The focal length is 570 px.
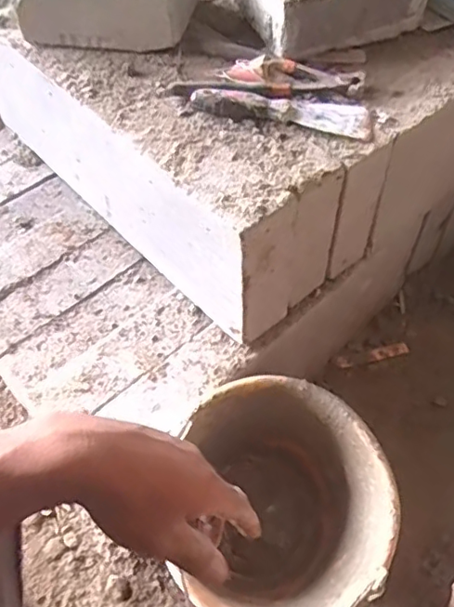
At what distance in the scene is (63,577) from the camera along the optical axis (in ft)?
2.342

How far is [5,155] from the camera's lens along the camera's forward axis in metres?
0.899

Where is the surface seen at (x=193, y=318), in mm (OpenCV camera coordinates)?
(-41, 18, 704)

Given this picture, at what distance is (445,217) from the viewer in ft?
2.908

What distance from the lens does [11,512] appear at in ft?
1.044

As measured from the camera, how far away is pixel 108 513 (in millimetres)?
334

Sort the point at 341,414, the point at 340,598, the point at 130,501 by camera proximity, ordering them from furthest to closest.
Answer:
the point at 341,414 > the point at 340,598 > the point at 130,501

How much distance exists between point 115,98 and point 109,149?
0.056 metres

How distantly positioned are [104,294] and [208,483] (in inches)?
16.60

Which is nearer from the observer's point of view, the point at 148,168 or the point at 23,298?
the point at 148,168

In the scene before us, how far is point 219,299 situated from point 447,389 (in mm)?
428

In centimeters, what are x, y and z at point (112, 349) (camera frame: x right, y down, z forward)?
(-13.7, 5.6, 68.1)

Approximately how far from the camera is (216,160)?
576 millimetres

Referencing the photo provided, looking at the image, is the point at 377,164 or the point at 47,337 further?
the point at 47,337

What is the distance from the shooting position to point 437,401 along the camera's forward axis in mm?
848

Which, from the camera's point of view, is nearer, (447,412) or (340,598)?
(340,598)

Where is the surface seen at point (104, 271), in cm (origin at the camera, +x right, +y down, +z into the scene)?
(-16.5, -4.3, 76.5)

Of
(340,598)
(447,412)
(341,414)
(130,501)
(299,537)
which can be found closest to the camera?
(130,501)

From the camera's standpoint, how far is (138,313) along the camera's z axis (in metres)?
0.718

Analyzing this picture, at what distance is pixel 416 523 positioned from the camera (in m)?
0.721

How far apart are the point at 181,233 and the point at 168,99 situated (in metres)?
0.152

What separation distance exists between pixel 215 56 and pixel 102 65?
13.7 cm

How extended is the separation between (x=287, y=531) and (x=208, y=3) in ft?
2.316
